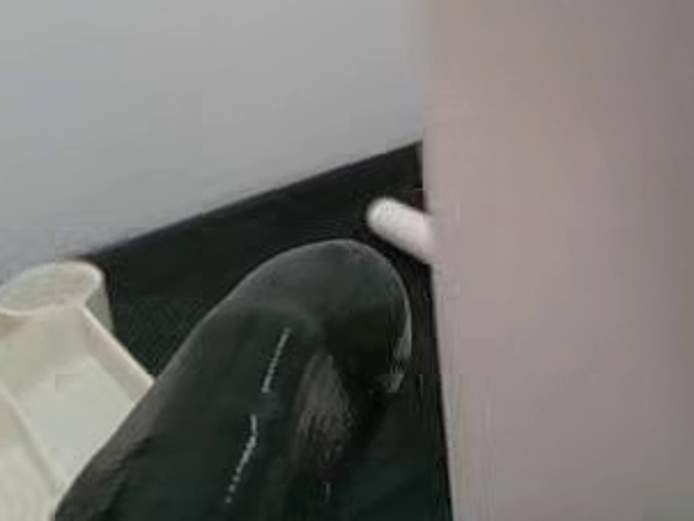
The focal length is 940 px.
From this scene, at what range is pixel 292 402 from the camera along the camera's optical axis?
7.0 centimetres

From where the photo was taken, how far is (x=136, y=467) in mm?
66

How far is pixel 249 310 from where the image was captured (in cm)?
7.9

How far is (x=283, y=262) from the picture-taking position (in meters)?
0.09

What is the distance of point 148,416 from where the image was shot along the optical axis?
0.07 meters

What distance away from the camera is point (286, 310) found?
0.08m

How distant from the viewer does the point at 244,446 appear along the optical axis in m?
0.07

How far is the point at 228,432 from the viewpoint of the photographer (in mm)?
67

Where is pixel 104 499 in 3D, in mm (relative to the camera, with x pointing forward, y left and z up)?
(65, 15, -15)

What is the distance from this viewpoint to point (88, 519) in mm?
64
